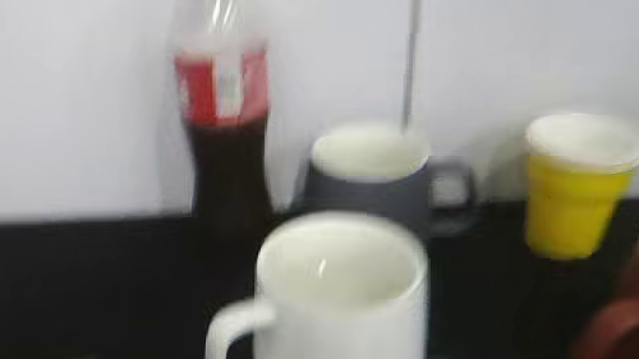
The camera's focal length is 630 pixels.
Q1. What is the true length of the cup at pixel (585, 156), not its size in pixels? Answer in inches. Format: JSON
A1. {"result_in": 3.9}

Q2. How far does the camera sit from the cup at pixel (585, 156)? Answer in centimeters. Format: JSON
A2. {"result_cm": 41.3}

